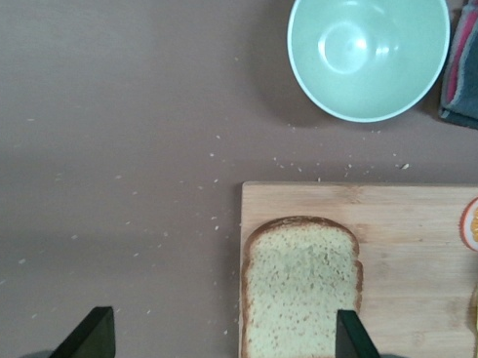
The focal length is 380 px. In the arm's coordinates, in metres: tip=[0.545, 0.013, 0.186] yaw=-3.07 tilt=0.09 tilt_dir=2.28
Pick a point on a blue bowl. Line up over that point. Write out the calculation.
Blue bowl: pixel (369, 27)
Where the gripper would land: (228, 208)
Offset right in the image ≈ 0.117 m
Offset up in the image ≈ 0.154 m
Image right, in the arm's axes = (cos(yaw), sin(yaw)) = (cos(-3.07), sin(-3.07)) = (-0.997, -0.072)
Image up, in the arm's axes = (-sin(yaw), cos(yaw)) = (0.072, -0.997)
Move = offset right × image right + offset up × image up = 0.117 × (-0.997, -0.072) + 0.154 × (0.072, -0.997) = (-0.106, -0.162) m
New position = tip + move = (0.545, 0.013) + (-0.106, -0.162) = (0.439, -0.149) m
Distance to move = √((-0.106)² + (-0.162)²) = 0.194 m
Lined up to begin with (within 0.02 m)? 0.194 ≥ 0.02, so no
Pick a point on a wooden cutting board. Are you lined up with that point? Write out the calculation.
Wooden cutting board: pixel (422, 274)
Where the gripper would land: (228, 208)
Offset right in the image ≈ 0.184 m
Offset up in the image ≈ -0.066 m
Image right, in the arm's axes = (cos(yaw), sin(yaw)) = (cos(-3.07), sin(-3.07)) = (-0.997, -0.072)
Image up, in the arm's axes = (-sin(yaw), cos(yaw)) = (0.072, -0.997)
Move = offset right × image right + offset up × image up = 0.184 × (-0.997, -0.072) + (-0.066) × (0.072, -0.997) = (-0.188, 0.053) m
New position = tip + move = (0.545, 0.013) + (-0.188, 0.053) = (0.357, 0.066) m
Distance to move = √((-0.188)² + 0.053²) = 0.195 m
Lined up (within 0.02 m)? 0.195 ≥ 0.02, so no
